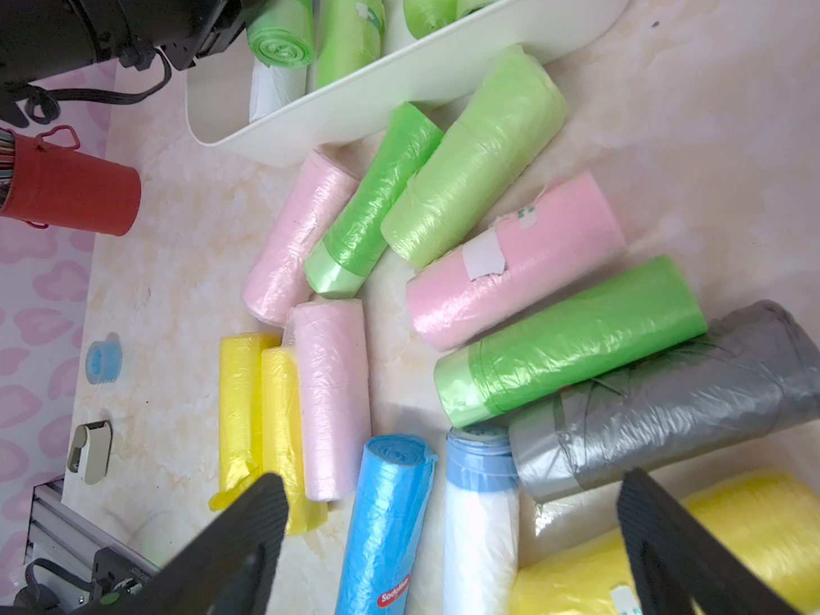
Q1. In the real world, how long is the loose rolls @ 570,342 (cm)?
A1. around 14.5 cm

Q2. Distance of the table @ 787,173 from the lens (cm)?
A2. Estimated at 19.9 cm.

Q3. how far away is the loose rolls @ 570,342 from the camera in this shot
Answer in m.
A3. The camera is 0.203 m from the loose rolls @ 570,342.

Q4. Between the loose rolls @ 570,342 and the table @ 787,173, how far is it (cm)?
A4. Close to 14.0 cm.

